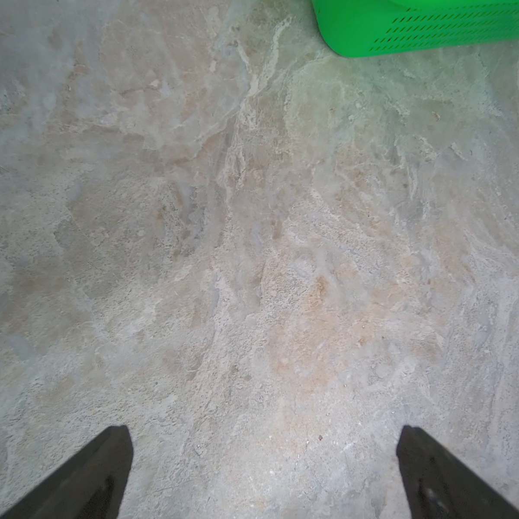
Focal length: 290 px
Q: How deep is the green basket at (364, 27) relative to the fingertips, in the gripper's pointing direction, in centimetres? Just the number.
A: 25.9
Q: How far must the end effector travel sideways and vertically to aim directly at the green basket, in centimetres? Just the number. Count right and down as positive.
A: (+8.6, -14.9)
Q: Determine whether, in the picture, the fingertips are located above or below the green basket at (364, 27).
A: below
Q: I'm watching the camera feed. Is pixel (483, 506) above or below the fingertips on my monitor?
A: below
